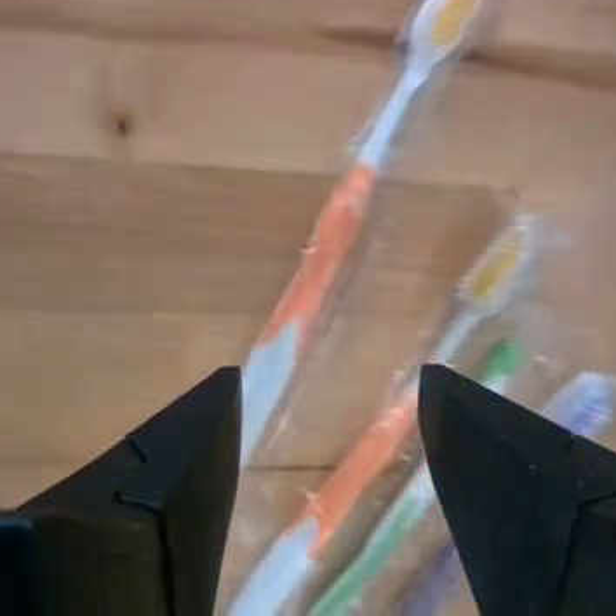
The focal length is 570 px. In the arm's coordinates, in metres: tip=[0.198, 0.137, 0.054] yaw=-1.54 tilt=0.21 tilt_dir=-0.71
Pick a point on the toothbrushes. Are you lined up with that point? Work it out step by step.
Toothbrushes: pixel (334, 251)
Going straight down, the gripper lands at: (290, 314)
Offset right in the picture ≈ 0.015 m
Offset up in the picture ≈ 0.020 m
Picture right, in the arm's axes = (cos(yaw), sin(yaw)) = (cos(-1.54), sin(-1.54)) = (0.031, -1.000)
Picture up, in the arm's axes = (-sin(yaw), cos(yaw)) = (1.000, 0.031)
Move = offset right * picture right + offset up * picture up = 0.015 * (0.031, -1.000) + 0.020 * (1.000, 0.031) = (0.020, -0.014) m
Target = tip + move = (0.198, 0.137) + (0.020, -0.014) = (0.218, 0.123) m
Distance to move = sqrt(0.020^2 + (-0.014)^2) = 0.024 m
Lined up (within 0.02 m)? 0.024 >= 0.02, so no
